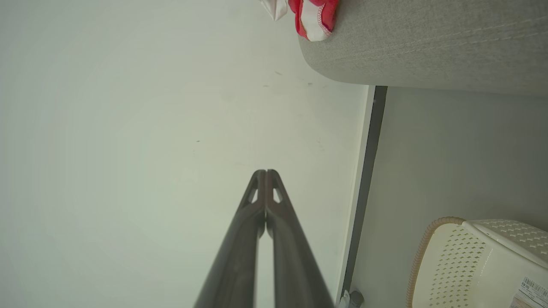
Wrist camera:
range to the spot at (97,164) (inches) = 23.5
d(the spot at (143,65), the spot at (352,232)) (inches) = 35.1
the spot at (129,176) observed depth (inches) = 24.8
